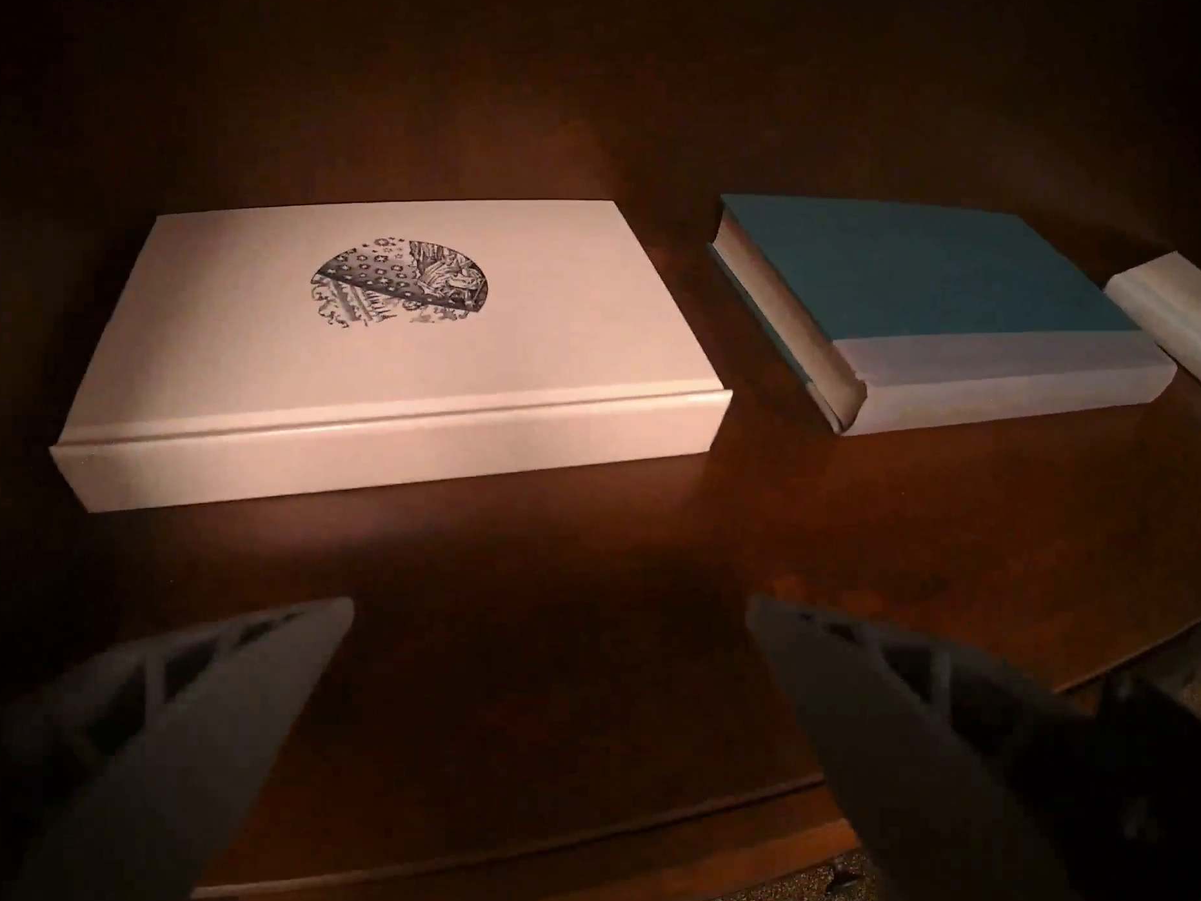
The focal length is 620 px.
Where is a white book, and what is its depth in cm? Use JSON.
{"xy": [298, 348], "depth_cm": 22.7}
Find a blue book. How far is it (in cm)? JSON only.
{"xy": [912, 313], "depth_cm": 28.8}
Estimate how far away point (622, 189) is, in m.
0.335
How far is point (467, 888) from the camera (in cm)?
14.9
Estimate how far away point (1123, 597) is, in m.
0.224
